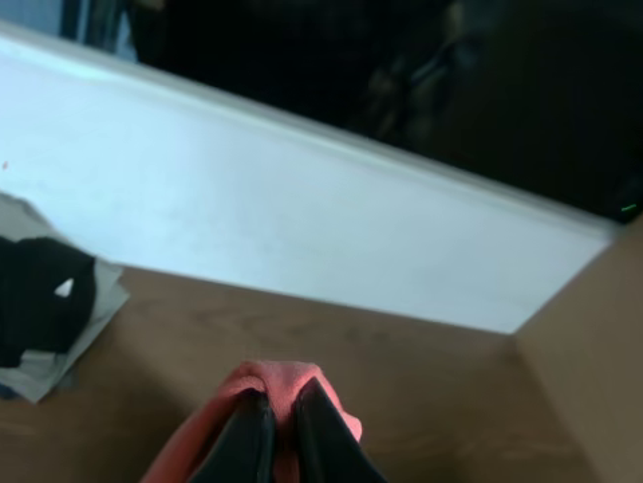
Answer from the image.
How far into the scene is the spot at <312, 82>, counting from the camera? 77.0 cm
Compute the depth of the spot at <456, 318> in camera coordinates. 113.5 cm
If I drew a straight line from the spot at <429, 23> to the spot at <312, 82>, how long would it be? 21.5 cm
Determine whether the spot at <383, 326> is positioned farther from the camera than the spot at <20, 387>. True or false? True
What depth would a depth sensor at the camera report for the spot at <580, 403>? 101.5 cm
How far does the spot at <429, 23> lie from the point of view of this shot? 74.4 cm
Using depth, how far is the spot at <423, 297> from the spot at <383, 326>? 12.2 cm
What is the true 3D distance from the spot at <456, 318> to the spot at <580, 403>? 31.4 cm
